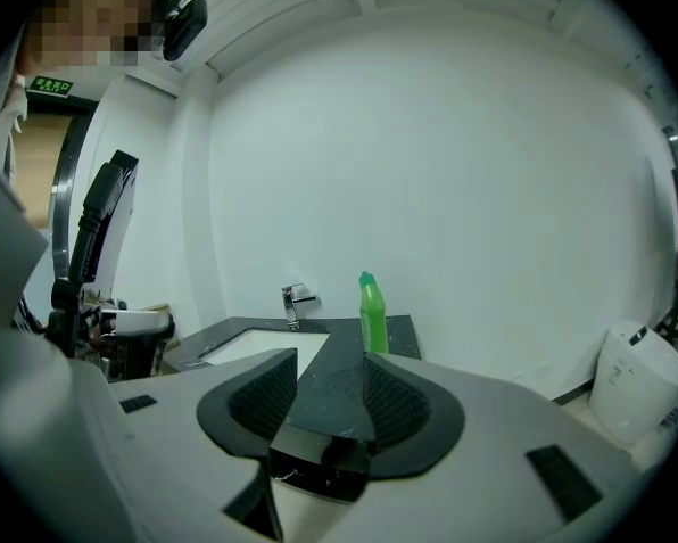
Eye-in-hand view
Which is nearer in depth, the surface at (x=178, y=266) or the bottle at (x=372, y=317)?
A) the surface at (x=178, y=266)
B) the bottle at (x=372, y=317)
Answer:
B) the bottle at (x=372, y=317)
Which lies at a shorter distance from the camera: the surface at (x=476, y=345) or the surface at (x=462, y=154)?
A) the surface at (x=462, y=154)
B) the surface at (x=476, y=345)
Answer:
A) the surface at (x=462, y=154)
How far is the surface at (x=289, y=339) from me, looking through this camera?
A) 1181 millimetres
B) 635 millimetres
Answer:
B) 635 millimetres
I need to know which of the surface at (x=426, y=151) and the surface at (x=248, y=166) is farther from the camera.
A) the surface at (x=426, y=151)
B) the surface at (x=248, y=166)
Answer:
B) the surface at (x=248, y=166)
How far away does the surface at (x=221, y=356) sit from the point where this was shot?
A) 276 millimetres
B) 516 millimetres
C) 148 millimetres
D) 962 millimetres
Answer:
B) 516 millimetres
